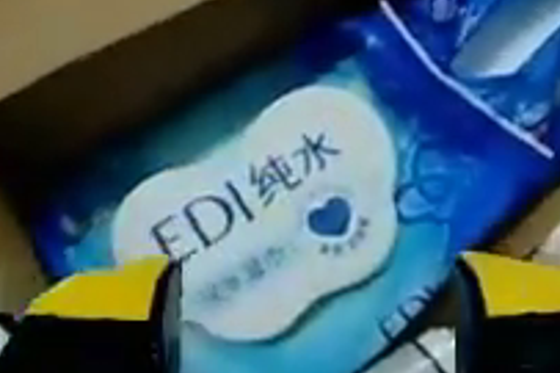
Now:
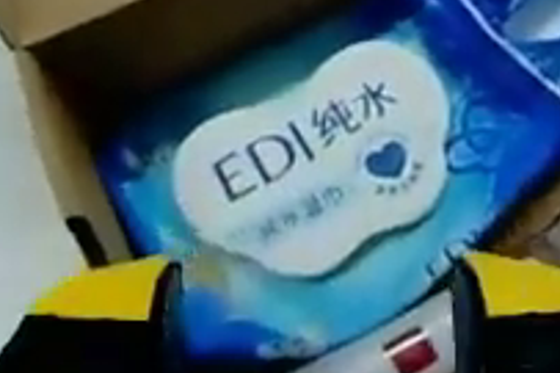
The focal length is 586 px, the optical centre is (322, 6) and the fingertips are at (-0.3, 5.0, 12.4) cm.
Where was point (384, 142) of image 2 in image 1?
[327, 197]
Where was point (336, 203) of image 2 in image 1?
[279, 265]
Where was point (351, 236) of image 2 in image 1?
[298, 298]
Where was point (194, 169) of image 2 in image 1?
[133, 233]
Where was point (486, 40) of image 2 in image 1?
[433, 79]
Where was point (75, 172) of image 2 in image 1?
[0, 256]
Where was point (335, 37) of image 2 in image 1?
[271, 85]
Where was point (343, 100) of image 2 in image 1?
[282, 155]
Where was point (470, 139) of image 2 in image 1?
[421, 187]
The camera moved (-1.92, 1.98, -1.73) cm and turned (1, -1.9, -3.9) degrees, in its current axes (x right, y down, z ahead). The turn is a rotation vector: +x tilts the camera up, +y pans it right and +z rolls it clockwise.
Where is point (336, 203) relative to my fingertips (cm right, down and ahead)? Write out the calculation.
Match in image 1: (279, 265)
Lens distortion: too large to triangulate
Estimated depth ≈ 20.1 cm
Right of the camera ≈ 0.5 cm
Down from the camera ≈ 7.0 cm
Offset = (right, down, depth) − fingertips = (0.5, 7.0, 20.1) − (-0.3, 5.0, 12.4) = (0.8, 2.0, 7.7) cm
Between the fingers? no
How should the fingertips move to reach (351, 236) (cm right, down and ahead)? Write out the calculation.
Match in image 1: (298, 298)
Lens distortion: too large to triangulate
Estimated depth ≈ 19.5 cm
Right of the camera ≈ 1.0 cm
Down from the camera ≈ 8.1 cm
Offset = (right, down, depth) − fingertips = (1.0, 8.1, 19.5) − (-0.3, 5.0, 12.4) = (1.3, 3.1, 7.1) cm
Between the fingers? no
